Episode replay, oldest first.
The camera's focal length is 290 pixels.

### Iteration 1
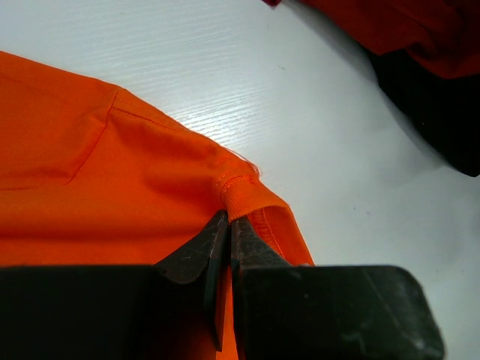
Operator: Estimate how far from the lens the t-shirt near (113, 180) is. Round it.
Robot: From the lens, the t-shirt near (113, 180) is about 19 cm away.
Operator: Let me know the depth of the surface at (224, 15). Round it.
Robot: The camera is separated from the surface at (224, 15) by 26 cm.
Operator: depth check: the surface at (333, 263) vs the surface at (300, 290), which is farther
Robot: Of the surface at (333, 263) and the surface at (300, 290), the more distant from the viewpoint is the surface at (333, 263).

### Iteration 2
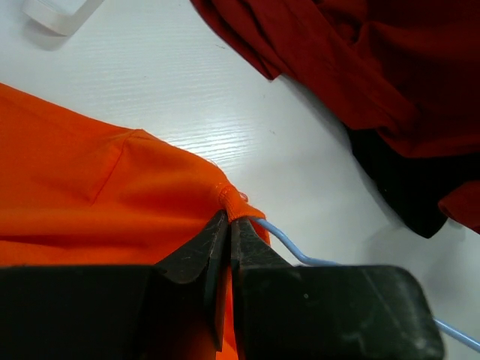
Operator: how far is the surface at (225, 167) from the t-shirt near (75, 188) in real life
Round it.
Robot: A string stretched from the t-shirt near (75, 188) to the surface at (225, 167) would measure 14 cm.
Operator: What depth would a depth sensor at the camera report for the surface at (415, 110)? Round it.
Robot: The image puts the surface at (415, 110) at a depth of 32 cm.
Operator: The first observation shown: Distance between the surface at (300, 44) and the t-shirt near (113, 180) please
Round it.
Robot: The distance separating the surface at (300, 44) and the t-shirt near (113, 180) is roughly 21 cm.
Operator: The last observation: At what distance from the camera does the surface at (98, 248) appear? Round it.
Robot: Judging by eye, the surface at (98, 248) is 18 cm from the camera.
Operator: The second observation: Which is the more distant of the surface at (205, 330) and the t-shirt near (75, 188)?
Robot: Of the two, the surface at (205, 330) and the t-shirt near (75, 188), the farther is the t-shirt near (75, 188).
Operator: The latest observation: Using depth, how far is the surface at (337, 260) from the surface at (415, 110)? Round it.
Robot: Straight-line distance, the surface at (337, 260) to the surface at (415, 110): 18 cm.
